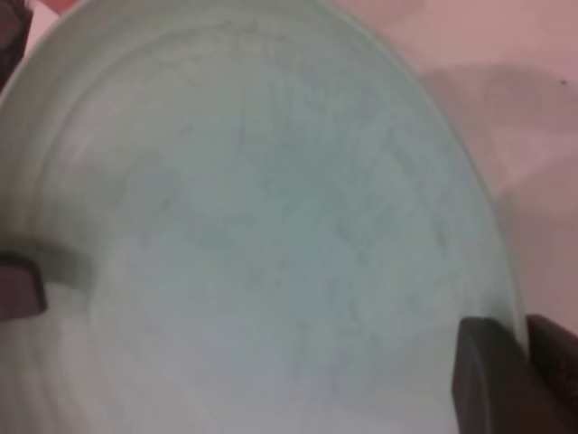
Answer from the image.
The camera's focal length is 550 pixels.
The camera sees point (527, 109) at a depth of 20.8 centimeters.
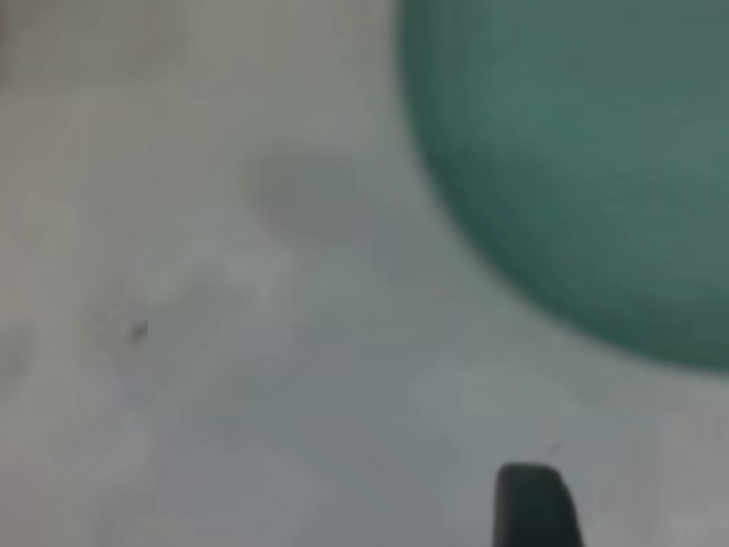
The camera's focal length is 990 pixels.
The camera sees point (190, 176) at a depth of 35.8 centimeters.
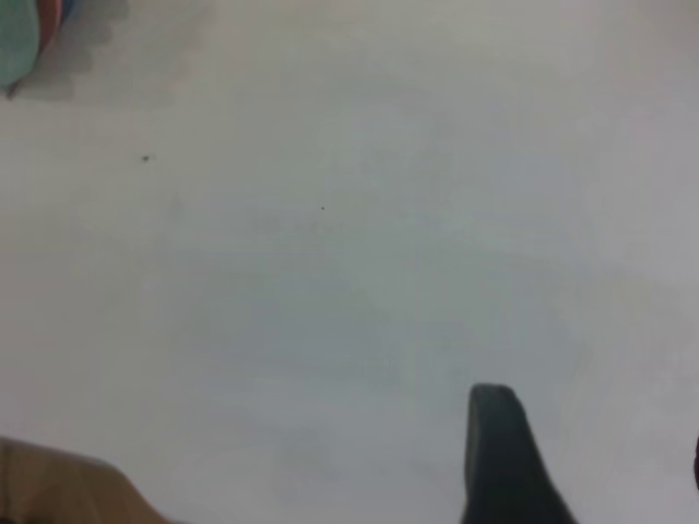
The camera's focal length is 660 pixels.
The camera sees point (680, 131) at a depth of 58.5 centimeters.
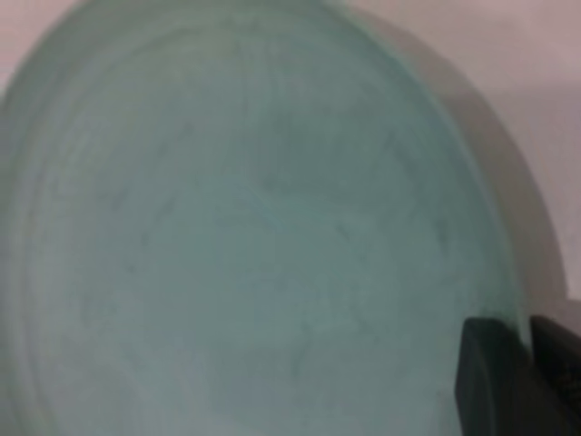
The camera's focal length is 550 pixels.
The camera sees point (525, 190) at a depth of 13.6 centimeters.
